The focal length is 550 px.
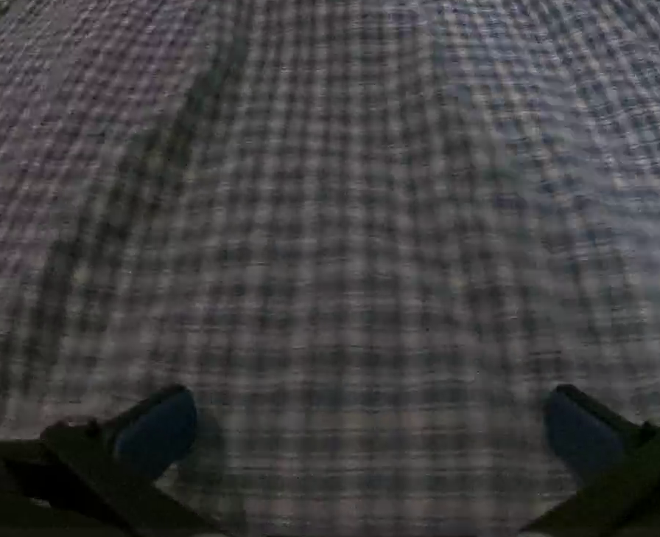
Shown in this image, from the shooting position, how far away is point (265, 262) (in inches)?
7.07

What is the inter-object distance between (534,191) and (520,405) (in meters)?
0.084

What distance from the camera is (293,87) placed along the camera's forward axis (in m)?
0.235

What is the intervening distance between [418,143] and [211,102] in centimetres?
9.1

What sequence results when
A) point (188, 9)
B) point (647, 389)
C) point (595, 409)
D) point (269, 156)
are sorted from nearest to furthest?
1. point (595, 409)
2. point (647, 389)
3. point (269, 156)
4. point (188, 9)

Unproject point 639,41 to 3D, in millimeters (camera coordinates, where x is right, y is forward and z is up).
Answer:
(159, 236, 118)

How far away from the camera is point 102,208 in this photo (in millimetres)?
188

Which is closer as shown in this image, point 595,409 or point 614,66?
point 595,409

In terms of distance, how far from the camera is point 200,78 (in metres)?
0.225

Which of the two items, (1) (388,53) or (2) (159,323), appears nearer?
(2) (159,323)

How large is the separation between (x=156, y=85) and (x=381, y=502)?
217 millimetres

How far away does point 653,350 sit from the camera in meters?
0.150

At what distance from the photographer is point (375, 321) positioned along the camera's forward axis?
0.165m

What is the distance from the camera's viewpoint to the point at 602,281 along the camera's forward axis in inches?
6.57

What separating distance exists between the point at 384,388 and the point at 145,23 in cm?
25.8

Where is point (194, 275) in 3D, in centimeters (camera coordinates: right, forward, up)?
(-4.5, 17.9, -0.2)

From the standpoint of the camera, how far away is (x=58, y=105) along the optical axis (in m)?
0.250

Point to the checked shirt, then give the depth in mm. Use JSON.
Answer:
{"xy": [364, 127], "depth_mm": 217}
